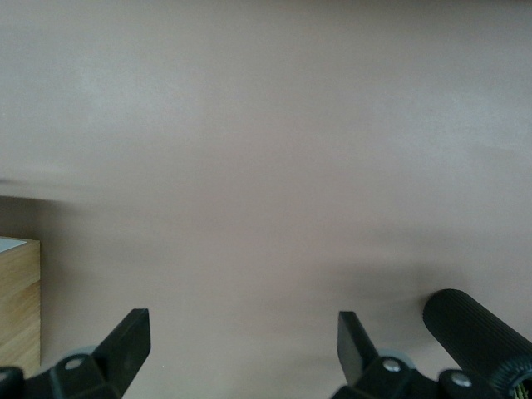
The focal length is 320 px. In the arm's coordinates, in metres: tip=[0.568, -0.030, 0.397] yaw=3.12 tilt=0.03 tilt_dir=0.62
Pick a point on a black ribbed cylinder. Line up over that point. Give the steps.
Black ribbed cylinder: at (475, 334)
Going straight down, the gripper lands at: (265, 204)
Offset right in the picture ~ 0.298 m
Offset up in the picture ~ -0.172 m
Picture right, in the arm's axes = (cos(yaw), sin(yaw)) = (cos(3.12), sin(3.12)) = (-1.000, 0.022)
Picture up, in the arm's axes = (-sin(yaw), cos(yaw)) = (-0.022, -1.000)
Move = offset right * picture right + offset up * picture up = 0.298 * (-1.000, 0.022) + (-0.172) * (-0.022, -1.000) = (-0.294, 0.179) m
New position = tip + move = (0.568, -0.030) + (-0.294, 0.179) = (0.274, 0.149) m
Length of the move = sqrt((-0.294)**2 + 0.179**2) = 0.344 m
Already lined up (within 0.02 m)? 0.344 >= 0.02, so no
